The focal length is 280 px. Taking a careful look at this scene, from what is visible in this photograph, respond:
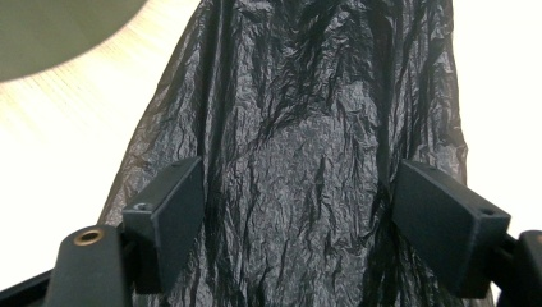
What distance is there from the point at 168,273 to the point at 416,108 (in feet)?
0.33

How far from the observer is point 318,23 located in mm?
133

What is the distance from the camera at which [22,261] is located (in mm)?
96

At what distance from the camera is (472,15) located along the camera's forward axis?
15.0 centimetres

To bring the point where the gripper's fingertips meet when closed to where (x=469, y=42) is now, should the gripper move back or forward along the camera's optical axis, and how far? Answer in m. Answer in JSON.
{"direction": "forward", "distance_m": 0.028}

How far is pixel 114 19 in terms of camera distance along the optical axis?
5.68 inches

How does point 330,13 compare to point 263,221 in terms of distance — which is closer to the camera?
point 263,221

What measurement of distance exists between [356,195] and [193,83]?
2.92 inches

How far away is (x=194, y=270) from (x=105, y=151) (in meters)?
0.06

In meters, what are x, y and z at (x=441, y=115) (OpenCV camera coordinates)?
(0.062, -0.014, 0.099)

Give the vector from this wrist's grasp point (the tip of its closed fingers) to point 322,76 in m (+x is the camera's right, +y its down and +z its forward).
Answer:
(0.013, -0.038, 0.002)

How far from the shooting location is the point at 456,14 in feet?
0.49

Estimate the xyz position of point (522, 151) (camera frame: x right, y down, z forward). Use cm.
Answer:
(10.2, -0.1, 11.2)

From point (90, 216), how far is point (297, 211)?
7.4 cm

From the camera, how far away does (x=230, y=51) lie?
0.399ft

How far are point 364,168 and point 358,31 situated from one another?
7.0 cm

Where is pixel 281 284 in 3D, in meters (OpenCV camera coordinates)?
(0.003, 0.040, 0.085)

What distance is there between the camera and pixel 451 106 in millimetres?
101

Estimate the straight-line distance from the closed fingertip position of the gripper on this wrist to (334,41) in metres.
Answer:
0.06

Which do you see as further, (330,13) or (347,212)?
(330,13)

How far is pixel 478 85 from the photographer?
0.13 m

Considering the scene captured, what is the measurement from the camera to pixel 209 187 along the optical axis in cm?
9.5

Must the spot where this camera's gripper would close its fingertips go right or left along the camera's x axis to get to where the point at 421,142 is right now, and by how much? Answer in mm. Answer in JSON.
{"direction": "right", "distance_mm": 45}

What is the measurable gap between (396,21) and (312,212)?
10.4cm
